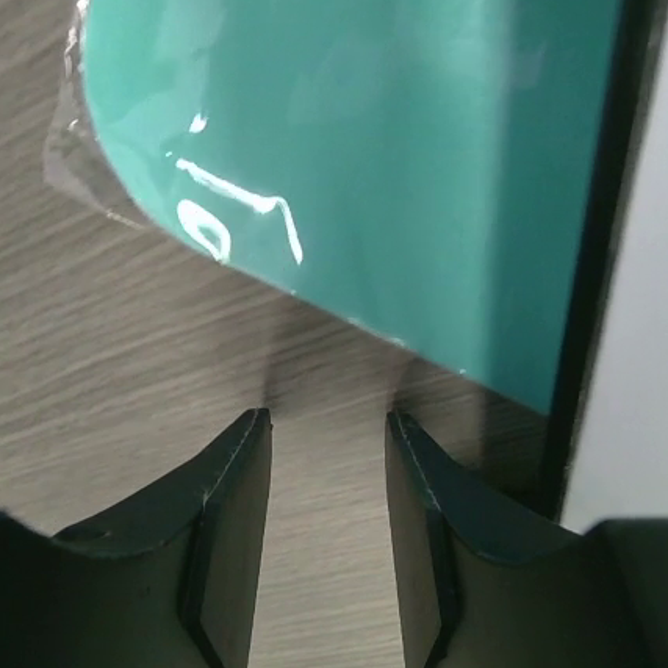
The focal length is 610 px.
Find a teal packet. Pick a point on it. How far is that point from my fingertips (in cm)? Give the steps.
Where the fingertips would meet: at (325, 422), depth ≈ 14.9 cm
Teal packet: at (380, 147), depth ≈ 12.1 cm
Ahead = object depth - fingertip depth = 12.1 - 14.9 = -2.8 cm
Right of the fingertips ≈ 1.1 cm
Down from the fingertips ≈ -5.8 cm
Total distance = √(ahead² + right² + down²) = √((-2.8)² + 1.1² + (-5.8)²) = 6.5 cm
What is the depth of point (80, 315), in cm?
15.1
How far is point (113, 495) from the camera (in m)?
0.180
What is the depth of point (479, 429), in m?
0.151
